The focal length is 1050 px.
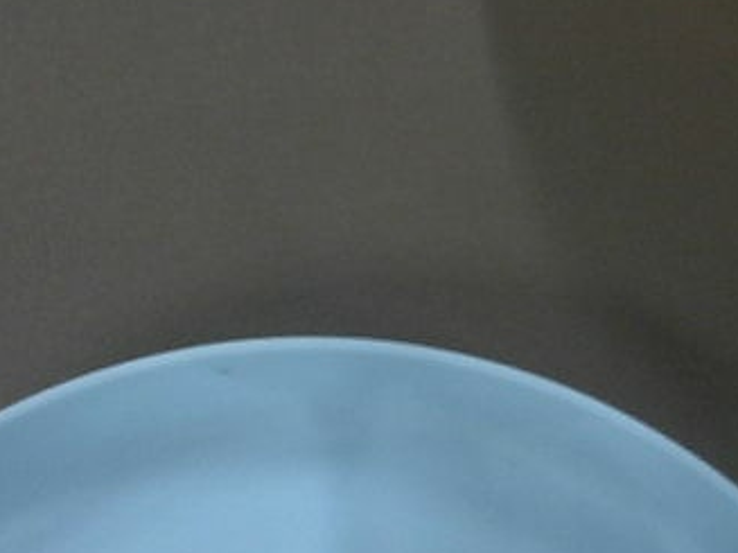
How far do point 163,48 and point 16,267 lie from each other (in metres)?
0.042

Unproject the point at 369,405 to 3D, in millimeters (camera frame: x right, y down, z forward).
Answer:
(0, 19, 154)

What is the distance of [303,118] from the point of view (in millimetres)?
172

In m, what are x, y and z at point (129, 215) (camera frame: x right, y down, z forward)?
(-0.038, -0.010, 0.169)

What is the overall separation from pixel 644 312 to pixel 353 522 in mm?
57

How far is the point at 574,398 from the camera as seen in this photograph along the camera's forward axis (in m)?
0.148

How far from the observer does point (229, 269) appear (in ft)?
0.552

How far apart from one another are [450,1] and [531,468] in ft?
0.250

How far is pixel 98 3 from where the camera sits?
174 millimetres

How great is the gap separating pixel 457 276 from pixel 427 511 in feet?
0.123

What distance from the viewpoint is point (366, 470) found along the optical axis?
158 millimetres

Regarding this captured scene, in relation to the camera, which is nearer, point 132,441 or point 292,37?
point 132,441

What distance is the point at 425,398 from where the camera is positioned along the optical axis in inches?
6.01

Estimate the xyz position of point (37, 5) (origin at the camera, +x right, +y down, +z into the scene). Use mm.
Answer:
(-53, -43, 174)

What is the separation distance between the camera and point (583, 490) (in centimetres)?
15.5

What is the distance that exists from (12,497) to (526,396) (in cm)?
7.6

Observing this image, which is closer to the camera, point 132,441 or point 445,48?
point 132,441

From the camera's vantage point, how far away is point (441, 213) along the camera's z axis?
0.557ft

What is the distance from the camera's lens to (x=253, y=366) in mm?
150
